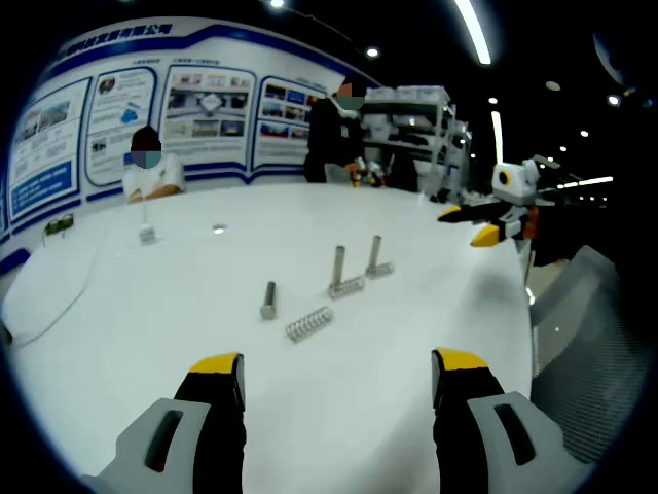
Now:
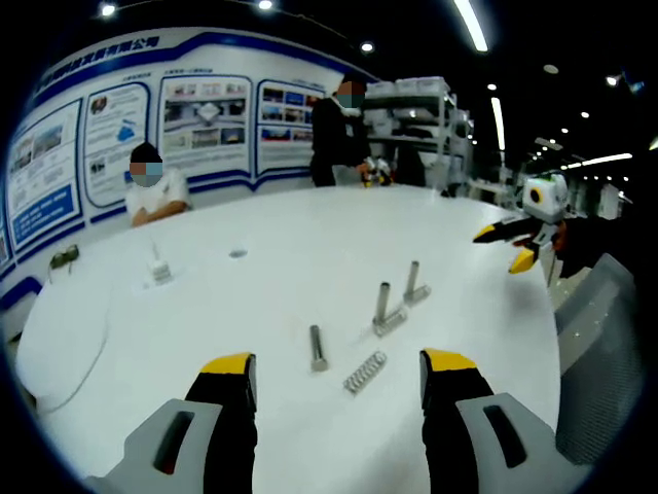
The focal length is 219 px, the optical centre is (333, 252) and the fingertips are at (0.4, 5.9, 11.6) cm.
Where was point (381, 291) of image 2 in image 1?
[336, 255]
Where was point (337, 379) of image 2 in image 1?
[282, 326]
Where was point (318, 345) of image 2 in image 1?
[270, 296]
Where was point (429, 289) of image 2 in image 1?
[393, 267]
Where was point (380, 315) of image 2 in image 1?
[336, 280]
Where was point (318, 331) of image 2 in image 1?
[273, 287]
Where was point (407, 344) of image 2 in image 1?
[360, 309]
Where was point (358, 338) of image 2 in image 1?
[311, 297]
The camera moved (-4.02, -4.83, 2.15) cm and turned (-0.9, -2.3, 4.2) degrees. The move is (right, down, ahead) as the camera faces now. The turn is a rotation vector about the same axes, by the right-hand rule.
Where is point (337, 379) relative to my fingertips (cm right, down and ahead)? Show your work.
Same point in image 1: (282, 326)
Lens distortion: too large to triangulate
Estimated depth ≈ 18.8 cm
Right of the camera ≈ 0.4 cm
Down from the camera ≈ 12.4 cm
From the fingertips = (right, down, depth) - fingertips = (0.4, 12.4, 18.8) - (0.4, 5.9, 11.6) = (0.0, 6.5, 7.2) cm
Would the fingertips close on that exact spot? no
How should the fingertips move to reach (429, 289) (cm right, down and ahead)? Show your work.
Same point in image 1: (393, 267)
Lens distortion: too large to triangulate
Estimated depth ≈ 31.8 cm
Right of the camera ≈ 15.0 cm
Down from the camera ≈ 5.9 cm
From the fingertips = (right, down, depth) - fingertips = (15.0, 5.9, 31.8) - (0.4, 5.9, 11.6) = (14.6, 0.0, 20.2) cm
Would the fingertips close on that exact spot? no
